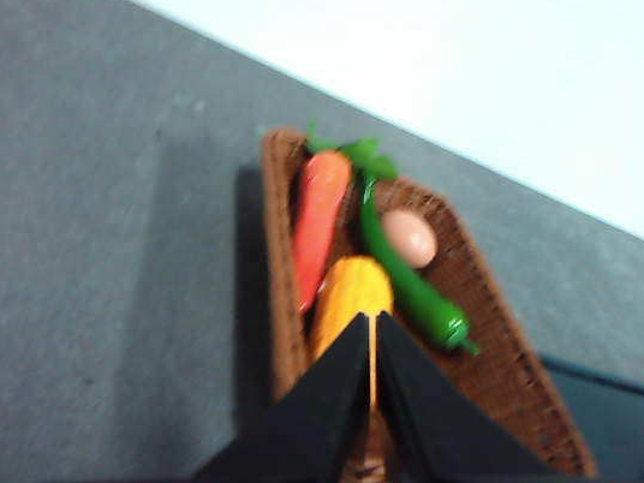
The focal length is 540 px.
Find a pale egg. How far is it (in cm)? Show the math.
Location: (409, 237)
Opposite edges: (392, 210), (431, 262)
Size in the image = sqrt((431 - 392)**2 + (262 - 210)**2) = 65 px
Physical size ~ 5.7 cm
Depth = focal length * physical size / size in the image = 540 * 5.7 / 65 = 47.4 cm
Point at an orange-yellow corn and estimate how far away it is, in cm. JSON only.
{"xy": [350, 300], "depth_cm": 32.7}
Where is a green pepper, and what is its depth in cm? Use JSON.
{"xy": [406, 280], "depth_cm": 42.3}
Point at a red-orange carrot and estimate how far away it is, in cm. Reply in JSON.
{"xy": [317, 219], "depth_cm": 39.9}
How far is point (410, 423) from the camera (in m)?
0.078
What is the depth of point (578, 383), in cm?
50.6
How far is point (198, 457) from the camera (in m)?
0.264
